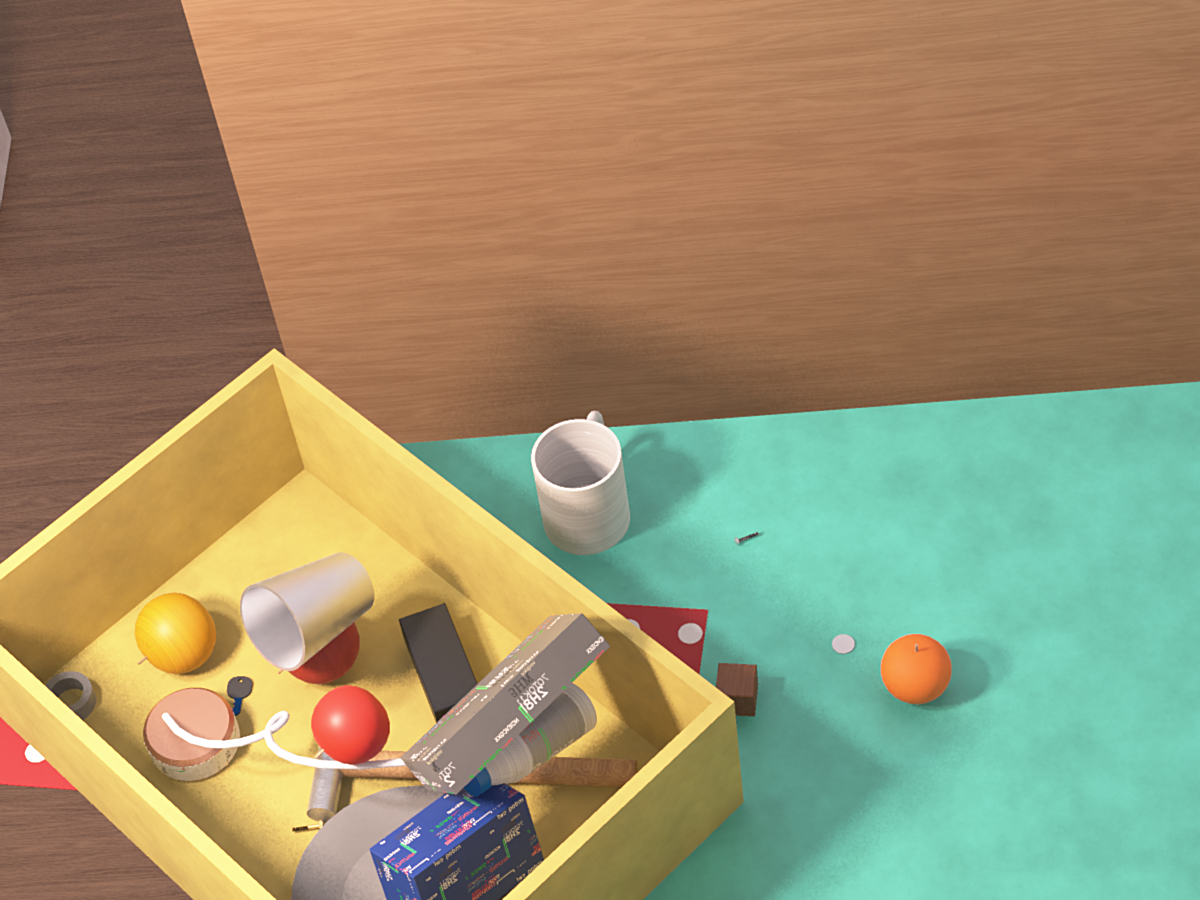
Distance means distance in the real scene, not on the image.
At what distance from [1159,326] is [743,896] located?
1.07m

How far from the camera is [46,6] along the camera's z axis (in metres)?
4.06

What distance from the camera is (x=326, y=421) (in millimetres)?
2474

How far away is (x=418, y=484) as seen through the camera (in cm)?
239.7

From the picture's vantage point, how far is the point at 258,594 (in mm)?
2360

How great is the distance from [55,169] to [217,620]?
1510 millimetres

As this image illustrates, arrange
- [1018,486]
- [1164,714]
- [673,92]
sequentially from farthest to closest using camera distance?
1. [673,92]
2. [1018,486]
3. [1164,714]

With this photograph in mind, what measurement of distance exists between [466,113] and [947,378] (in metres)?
0.72

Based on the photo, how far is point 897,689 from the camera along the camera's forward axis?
235.5 cm

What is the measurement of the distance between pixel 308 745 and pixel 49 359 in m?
1.35

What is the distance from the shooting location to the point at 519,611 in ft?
7.92

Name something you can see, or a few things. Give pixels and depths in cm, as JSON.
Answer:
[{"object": "cube", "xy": [739, 686], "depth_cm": 237.4}]

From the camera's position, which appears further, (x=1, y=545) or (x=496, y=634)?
(x=1, y=545)

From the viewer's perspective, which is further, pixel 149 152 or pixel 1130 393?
pixel 149 152

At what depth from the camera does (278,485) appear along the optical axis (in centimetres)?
259.5

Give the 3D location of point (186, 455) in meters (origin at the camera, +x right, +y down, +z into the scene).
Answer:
(-0.391, 0.005, 2.459)

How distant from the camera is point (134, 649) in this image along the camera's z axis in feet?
8.20

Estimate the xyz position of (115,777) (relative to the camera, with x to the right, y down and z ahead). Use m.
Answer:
(-0.416, 0.281, 2.233)
